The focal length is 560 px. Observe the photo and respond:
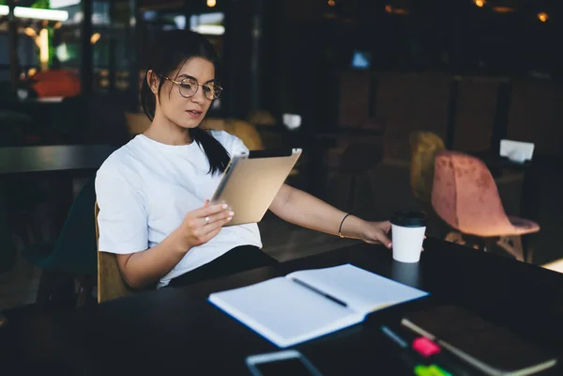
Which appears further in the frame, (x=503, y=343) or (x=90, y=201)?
(x=90, y=201)

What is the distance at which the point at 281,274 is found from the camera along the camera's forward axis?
1309mm

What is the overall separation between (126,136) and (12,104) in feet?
5.02

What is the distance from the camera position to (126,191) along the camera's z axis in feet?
4.85

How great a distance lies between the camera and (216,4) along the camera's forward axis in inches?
323

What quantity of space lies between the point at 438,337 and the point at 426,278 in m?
0.38

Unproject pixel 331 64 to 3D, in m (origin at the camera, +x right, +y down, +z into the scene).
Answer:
(0.79, -1.95, 8.90)

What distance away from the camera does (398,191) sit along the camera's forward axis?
6234mm

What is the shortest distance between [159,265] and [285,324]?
20.1 inches

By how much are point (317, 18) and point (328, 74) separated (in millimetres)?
891

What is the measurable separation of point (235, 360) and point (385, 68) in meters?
7.90

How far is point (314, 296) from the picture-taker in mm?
1164

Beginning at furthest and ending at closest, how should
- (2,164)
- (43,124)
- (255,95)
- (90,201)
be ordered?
(255,95) → (43,124) → (2,164) → (90,201)

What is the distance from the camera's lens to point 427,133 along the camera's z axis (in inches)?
154

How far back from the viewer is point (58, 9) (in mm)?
7582

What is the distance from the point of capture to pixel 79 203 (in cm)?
215

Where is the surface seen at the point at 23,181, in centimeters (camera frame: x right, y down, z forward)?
(-162, -4, 355)

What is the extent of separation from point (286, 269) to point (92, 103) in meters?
6.81

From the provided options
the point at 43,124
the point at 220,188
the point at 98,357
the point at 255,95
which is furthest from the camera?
the point at 255,95

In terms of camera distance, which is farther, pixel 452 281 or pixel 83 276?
pixel 83 276

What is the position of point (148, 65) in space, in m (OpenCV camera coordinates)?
(-0.40, -0.37, 1.68)

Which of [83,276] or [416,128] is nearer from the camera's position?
[83,276]

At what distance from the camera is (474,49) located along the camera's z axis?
10.2 meters
